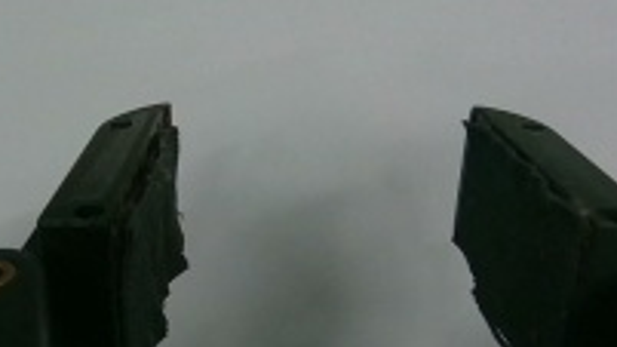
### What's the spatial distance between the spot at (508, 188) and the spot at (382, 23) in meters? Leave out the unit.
0.09

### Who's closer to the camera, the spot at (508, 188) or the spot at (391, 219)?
spot at (508, 188)

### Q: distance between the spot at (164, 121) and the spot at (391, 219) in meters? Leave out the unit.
0.06

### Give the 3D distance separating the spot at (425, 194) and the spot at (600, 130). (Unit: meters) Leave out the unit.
0.04

